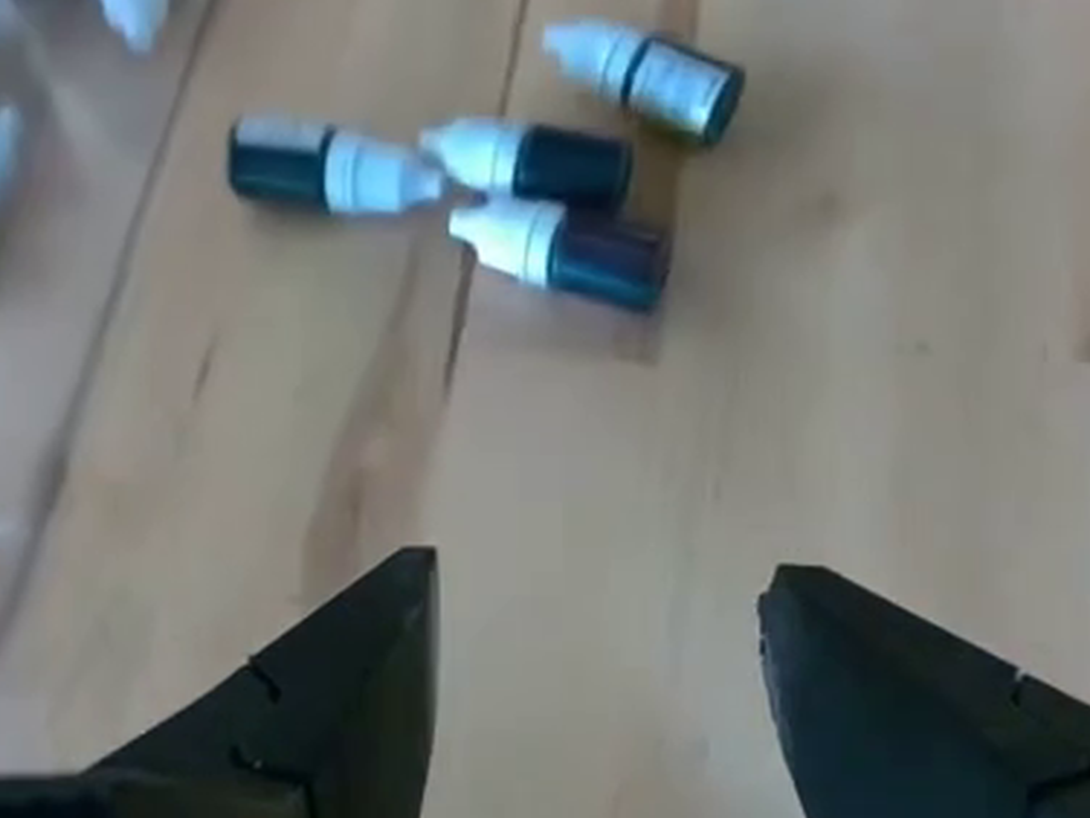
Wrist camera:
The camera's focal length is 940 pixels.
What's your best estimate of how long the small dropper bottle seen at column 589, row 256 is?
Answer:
Roughly 4.9 centimeters at its longest.
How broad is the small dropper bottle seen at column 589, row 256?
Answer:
About 1.7 centimeters.
